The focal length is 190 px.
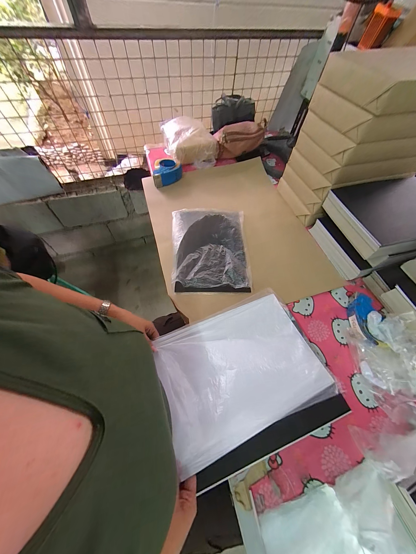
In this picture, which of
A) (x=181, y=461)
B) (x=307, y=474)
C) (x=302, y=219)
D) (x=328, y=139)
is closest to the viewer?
(x=181, y=461)

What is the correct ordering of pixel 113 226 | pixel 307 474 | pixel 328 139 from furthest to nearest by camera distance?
1. pixel 113 226
2. pixel 328 139
3. pixel 307 474

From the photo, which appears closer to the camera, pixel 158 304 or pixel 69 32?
pixel 69 32

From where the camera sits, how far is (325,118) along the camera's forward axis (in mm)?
623

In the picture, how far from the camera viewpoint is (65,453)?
15.6cm

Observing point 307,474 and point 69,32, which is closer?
point 307,474

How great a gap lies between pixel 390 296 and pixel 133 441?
712 millimetres

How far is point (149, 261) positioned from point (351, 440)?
1.472m

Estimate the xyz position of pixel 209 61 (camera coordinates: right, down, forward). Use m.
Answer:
(0.005, -1.008, 0.874)

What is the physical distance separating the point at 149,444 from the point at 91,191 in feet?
4.329

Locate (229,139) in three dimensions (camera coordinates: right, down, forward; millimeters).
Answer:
(103, -662, 896)

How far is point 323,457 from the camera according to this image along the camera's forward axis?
42.6cm

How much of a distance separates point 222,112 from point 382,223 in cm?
96.5

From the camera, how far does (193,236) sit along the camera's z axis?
689 millimetres

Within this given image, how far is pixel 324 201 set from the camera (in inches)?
26.75

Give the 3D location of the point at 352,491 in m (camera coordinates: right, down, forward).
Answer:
(0.304, 0.452, 0.394)

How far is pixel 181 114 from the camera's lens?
1.006m

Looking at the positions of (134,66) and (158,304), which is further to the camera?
(158,304)

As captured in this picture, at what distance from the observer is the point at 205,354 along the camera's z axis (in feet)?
1.450

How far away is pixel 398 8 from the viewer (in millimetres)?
697

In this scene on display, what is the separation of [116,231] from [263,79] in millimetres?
1249

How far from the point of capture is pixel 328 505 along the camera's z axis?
37.9 centimetres

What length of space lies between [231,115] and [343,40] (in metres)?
0.519
